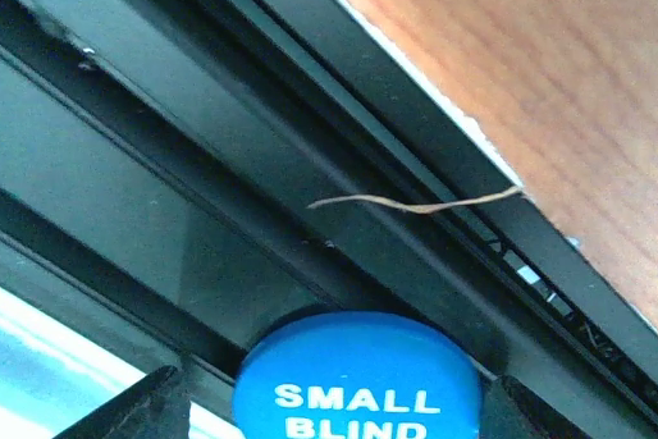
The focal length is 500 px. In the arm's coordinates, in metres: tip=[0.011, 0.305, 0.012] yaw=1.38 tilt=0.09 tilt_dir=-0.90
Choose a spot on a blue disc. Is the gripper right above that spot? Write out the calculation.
Blue disc: at (355, 399)
Spot straight below the gripper: (341, 392)
Gap right in the picture: about 0.003 m
Gap up in the picture: about 0.001 m
Picture right, in the arm's axes = (cos(yaw), sin(yaw)) = (cos(1.38), sin(1.38)) = (0.190, 0.982)
Picture up, in the arm's axes = (-sin(yaw), cos(yaw)) = (-0.982, 0.190)
Move = gap right * picture right + gap up * picture up = 0.003 * (0.190, 0.982) + 0.001 * (-0.982, 0.190) = (0.000, 0.003) m
Target = tip + move = (0.011, 0.305) + (0.000, 0.003) = (0.011, 0.308) m
Distance to move = sqrt(0.000^2 + 0.003^2) = 0.003 m
Lined up (within 0.02 m)? 0.003 < 0.02, so yes
